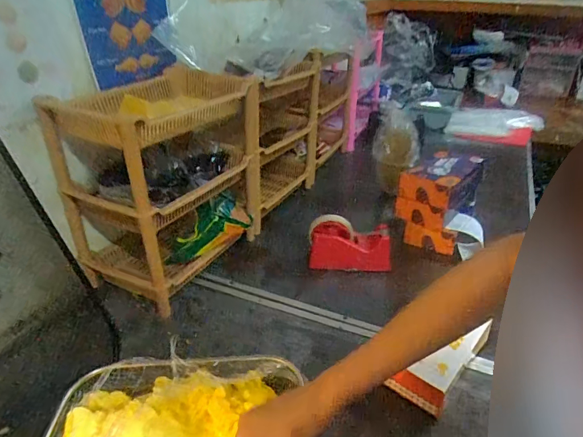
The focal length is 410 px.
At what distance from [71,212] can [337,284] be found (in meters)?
0.49

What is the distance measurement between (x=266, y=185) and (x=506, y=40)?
1.51 metres

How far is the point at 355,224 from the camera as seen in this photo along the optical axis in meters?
1.11

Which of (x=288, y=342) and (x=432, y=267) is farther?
(x=432, y=267)

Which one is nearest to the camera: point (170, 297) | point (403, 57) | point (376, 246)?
point (170, 297)

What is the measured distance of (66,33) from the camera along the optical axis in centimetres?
64.5

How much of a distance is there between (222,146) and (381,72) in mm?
794

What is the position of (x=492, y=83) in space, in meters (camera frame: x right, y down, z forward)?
(0.914, -0.613, 1.818)

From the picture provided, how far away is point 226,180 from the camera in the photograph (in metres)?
0.76

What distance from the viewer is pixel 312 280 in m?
0.82

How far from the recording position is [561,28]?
1835 mm

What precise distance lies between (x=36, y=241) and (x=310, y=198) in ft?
2.12

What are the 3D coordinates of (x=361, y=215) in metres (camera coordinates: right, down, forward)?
(0.189, -0.007, 1.098)

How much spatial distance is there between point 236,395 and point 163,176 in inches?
15.94

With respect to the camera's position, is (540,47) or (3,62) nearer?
(3,62)

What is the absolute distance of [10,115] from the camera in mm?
597

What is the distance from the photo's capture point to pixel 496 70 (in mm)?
1861

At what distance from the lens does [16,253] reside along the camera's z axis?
0.64m

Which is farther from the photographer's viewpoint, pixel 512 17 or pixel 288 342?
pixel 512 17

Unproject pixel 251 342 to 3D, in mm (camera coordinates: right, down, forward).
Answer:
(-62, 197, 660)

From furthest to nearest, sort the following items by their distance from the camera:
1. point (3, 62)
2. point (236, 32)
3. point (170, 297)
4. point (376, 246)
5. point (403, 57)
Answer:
1. point (403, 57)
2. point (236, 32)
3. point (376, 246)
4. point (170, 297)
5. point (3, 62)

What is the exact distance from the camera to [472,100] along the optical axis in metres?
1.75

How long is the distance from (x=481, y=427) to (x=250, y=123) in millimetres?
615
